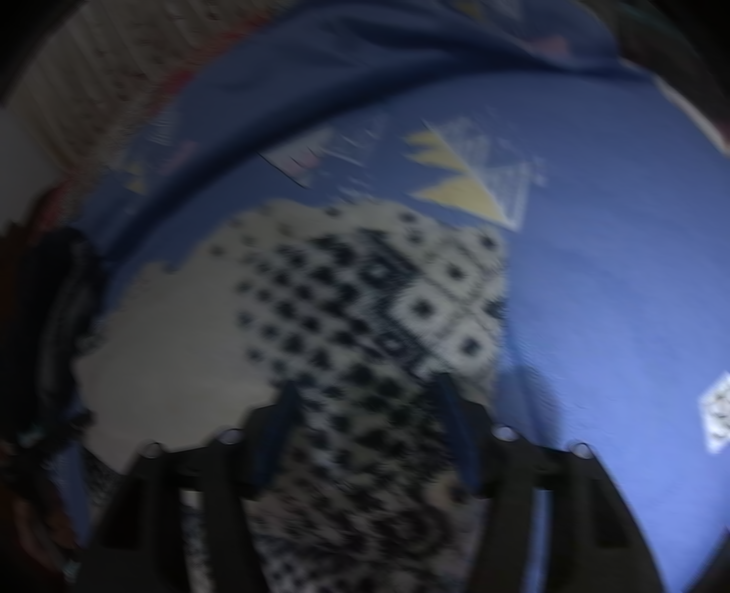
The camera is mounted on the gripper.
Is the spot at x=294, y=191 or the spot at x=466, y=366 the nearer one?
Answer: The spot at x=466, y=366.
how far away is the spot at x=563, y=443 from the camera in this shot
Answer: 9.0 cm.
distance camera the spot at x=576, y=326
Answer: 10.9 cm.
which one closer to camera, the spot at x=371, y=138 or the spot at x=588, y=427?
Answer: The spot at x=588, y=427.
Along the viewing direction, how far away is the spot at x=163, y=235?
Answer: 29.7 cm.
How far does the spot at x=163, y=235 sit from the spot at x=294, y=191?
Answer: 22.4 cm.
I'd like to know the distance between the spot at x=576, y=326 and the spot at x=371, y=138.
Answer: 22.3 cm.
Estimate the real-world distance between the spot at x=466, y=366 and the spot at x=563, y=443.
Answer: 6.1 cm.
